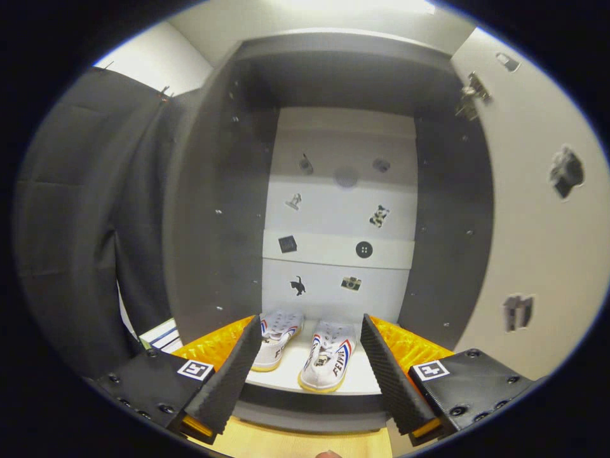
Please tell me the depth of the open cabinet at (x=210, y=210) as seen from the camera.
26.6 centimeters
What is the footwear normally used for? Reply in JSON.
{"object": "shoes", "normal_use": "worn on the feet for walking and protection"}
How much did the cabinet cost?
I can't tell the cabinet's price from this photo.
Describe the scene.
A wide-angle view looks into an open cabinet with dark sides and a pale back panel decorated with small pictures. A pair of white shoes sits at the bottom, with a gripper's black and orange fingers on either side. Dark fabric hangs to the left, and the cabinet's light door is open on the right.
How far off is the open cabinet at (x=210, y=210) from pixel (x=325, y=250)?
26.1 centimeters
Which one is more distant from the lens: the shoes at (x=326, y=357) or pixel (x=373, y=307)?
Pixel (x=373, y=307)
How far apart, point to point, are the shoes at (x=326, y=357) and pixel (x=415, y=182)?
44.4 centimeters
